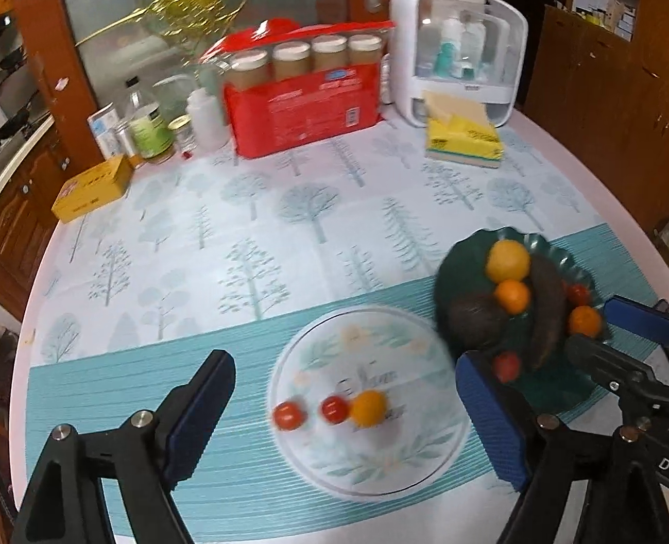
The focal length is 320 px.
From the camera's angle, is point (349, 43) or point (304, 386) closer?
point (304, 386)

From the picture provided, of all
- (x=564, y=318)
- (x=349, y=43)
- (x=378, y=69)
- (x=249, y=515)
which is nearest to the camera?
(x=249, y=515)

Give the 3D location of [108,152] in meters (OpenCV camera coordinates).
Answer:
(-0.506, -0.264, 0.539)

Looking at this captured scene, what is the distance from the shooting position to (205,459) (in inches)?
9.91

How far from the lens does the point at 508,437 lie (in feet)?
0.232

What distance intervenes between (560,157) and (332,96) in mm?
490

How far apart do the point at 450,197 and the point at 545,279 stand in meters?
0.202

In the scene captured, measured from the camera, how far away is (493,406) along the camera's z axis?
0.083 m

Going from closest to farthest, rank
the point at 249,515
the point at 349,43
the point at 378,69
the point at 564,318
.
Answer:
the point at 249,515 < the point at 564,318 < the point at 349,43 < the point at 378,69

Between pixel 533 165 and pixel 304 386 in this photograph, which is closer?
pixel 304 386

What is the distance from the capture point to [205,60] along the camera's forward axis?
363mm

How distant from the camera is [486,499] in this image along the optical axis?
0.699 feet

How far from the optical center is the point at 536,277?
30.8cm

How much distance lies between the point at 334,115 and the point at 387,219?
238 millimetres

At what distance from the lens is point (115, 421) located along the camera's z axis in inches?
10.58

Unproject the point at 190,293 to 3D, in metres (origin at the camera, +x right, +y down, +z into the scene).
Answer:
(-0.180, 0.028, 0.369)

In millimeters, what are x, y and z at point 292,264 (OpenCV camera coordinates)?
(-52, -10, 387)

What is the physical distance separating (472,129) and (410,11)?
0.235 meters

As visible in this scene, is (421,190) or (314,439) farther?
(421,190)

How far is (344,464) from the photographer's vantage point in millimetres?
249

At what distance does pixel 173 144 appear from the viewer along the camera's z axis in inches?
22.42

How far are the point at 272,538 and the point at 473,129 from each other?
621 mm

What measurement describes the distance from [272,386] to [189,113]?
1.652 feet
